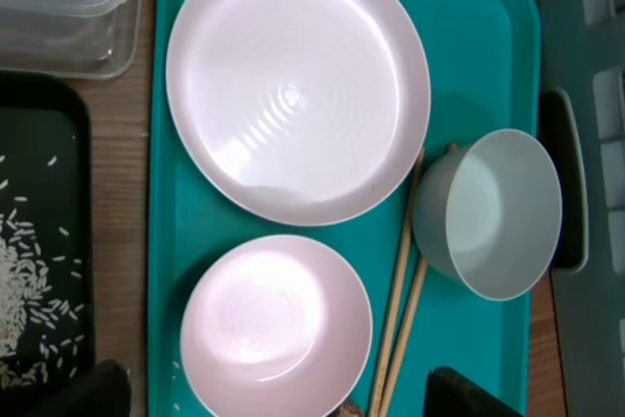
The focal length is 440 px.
Q1. Tell me the sideways offset of the teal tray seen at (475, 15) relative to the end effector. Report lengths in cm. No need to be exact.
A1. 16 right

Q2. Tell me the sideways offset of the black tray seen at (22, 109) relative to the end effector. Report lengths in cm. No need to be exact.
A2. 15 left

Q3. In the wrist view, how should the gripper be shifted to sit in line with the big white plate seen at (297, 70)? Report lengths in cm. No need to be exact.
A3. 1 right, 4 up

Q4. Suppose you drive the end effector forward by 30 cm. Would you still come up short of the black tray seen at (22, 109)? Return a boolean.
A4. false

Q5. How much more must the gripper move forward for its fingers to be level with the big white plate seen at (297, 70)? Report lengths in cm. No need to be exact. Digits only.
A5. 25

Q6. camera to the teal tray seen at (475, 15) distance pls
Report lengths in cm. No need to be exact. Digits only.
A6. 35

